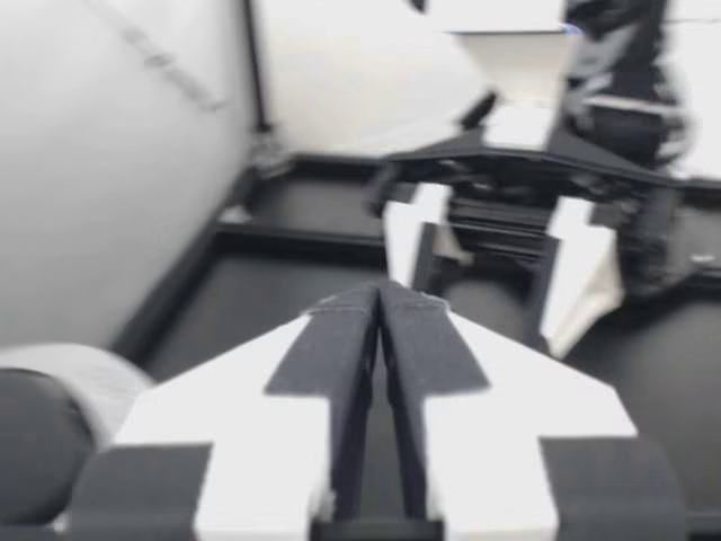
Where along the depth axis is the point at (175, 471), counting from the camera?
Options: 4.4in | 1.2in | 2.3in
2.3in
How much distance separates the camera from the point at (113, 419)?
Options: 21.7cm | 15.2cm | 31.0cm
21.7cm
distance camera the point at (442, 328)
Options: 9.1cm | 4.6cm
9.1cm
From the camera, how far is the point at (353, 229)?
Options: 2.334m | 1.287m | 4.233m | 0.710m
0.710m
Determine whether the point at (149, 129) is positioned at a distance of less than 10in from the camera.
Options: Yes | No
No
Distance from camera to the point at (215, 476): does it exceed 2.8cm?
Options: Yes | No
Yes
